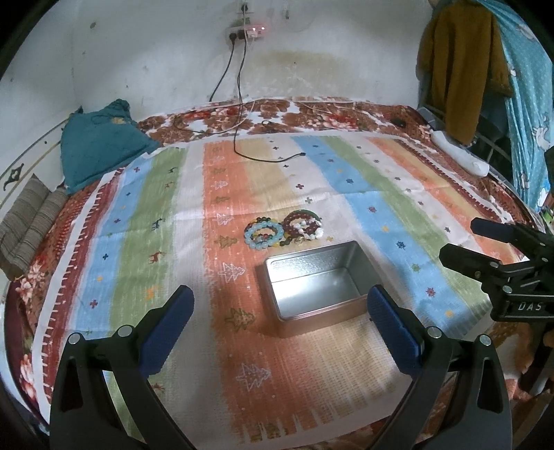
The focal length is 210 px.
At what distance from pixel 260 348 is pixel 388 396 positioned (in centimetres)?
18.1

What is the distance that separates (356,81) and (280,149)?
0.770m

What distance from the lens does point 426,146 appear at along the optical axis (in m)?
0.852

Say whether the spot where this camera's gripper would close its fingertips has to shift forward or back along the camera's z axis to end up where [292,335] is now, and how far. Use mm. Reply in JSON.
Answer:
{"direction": "forward", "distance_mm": 125}

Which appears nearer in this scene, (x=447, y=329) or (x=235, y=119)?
(x=447, y=329)

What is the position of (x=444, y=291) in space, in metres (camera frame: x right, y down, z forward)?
(0.306, 0.118, 0.297)

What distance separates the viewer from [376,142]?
78.7cm

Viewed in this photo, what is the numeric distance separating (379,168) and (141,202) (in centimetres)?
69.6

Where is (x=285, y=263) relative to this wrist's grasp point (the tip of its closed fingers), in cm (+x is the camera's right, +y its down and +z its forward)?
(0.7, 1.4, 16.0)

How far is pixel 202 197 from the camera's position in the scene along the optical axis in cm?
46.3

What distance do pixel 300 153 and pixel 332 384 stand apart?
1.994 ft

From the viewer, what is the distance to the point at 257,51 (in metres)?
0.752

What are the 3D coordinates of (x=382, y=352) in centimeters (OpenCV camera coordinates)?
(13.8, 16.8, 22.8)

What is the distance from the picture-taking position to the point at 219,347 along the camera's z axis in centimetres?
23.3

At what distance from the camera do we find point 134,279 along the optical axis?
0.297m

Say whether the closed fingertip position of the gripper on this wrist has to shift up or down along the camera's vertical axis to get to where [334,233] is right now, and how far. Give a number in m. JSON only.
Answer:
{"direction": "up", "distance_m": 0.025}

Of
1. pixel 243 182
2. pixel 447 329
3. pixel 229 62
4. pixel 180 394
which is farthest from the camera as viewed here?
pixel 229 62

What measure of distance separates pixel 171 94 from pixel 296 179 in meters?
0.827

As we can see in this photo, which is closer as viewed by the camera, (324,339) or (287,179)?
(324,339)

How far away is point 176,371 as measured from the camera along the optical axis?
0.201 m

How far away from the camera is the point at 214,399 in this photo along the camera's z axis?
0.182 m

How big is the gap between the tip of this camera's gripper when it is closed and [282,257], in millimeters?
148

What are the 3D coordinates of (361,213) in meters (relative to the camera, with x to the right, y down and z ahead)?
(0.178, -0.032, 0.444)

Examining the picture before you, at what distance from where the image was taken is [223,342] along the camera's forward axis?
0.240 m

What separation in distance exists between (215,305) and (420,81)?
5.349 feet

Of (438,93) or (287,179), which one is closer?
(287,179)

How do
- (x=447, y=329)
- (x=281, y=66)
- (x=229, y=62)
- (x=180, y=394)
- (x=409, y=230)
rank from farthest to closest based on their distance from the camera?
(x=281, y=66), (x=229, y=62), (x=409, y=230), (x=447, y=329), (x=180, y=394)
